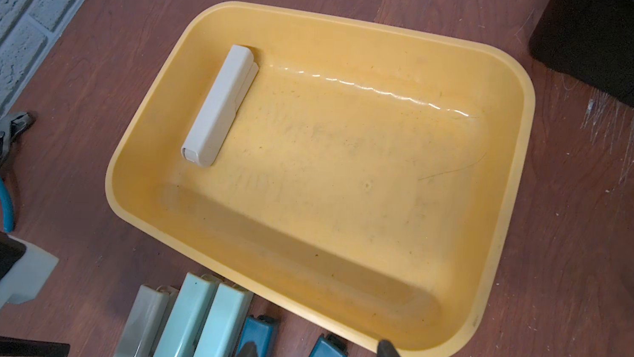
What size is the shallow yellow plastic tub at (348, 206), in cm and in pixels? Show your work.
Physical size: about 35.3 cm
Edge pixels: (146, 94), (507, 225)
Apparent size = sqrt((507 - 146)^2 + (225 - 94)^2) = 384 px
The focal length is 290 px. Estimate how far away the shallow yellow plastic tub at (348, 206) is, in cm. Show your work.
Distance = focal length * physical size / apparent size = 290 * 35.3 / 384 = 26.7 cm
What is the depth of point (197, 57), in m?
0.34
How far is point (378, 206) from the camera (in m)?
0.29
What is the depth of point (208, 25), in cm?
33.0
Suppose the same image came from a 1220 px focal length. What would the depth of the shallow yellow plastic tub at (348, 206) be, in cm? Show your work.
Distance = focal length * physical size / apparent size = 1220 * 35.3 / 384 = 112.2 cm
